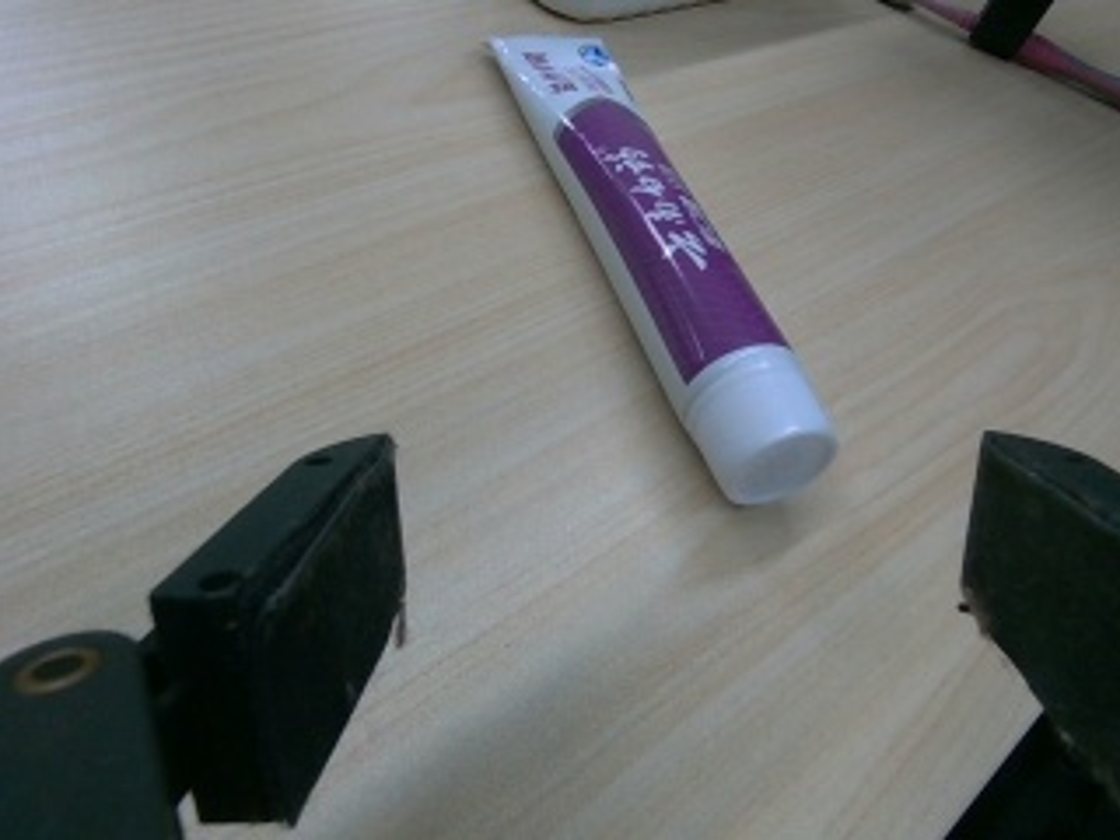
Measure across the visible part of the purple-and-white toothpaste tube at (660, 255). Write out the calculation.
Actual span ≈ 2.9 cm
Edges: (612, 283), (713, 226)
Apparent span = √((713 - 612)² + (283 - 226)²) = 116 px
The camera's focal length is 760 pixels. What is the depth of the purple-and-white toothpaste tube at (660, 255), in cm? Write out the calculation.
Depth = focal length × actual span / apparent span = 760 × 2.9 / 116 = 19.0 cm
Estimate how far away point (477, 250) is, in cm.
21.0
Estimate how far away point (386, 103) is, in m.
0.243
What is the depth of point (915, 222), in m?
0.260
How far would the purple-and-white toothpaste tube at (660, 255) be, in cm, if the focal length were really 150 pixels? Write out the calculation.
Depth = focal length × actual span / apparent span = 150 × 2.9 / 116 = 3.8 cm
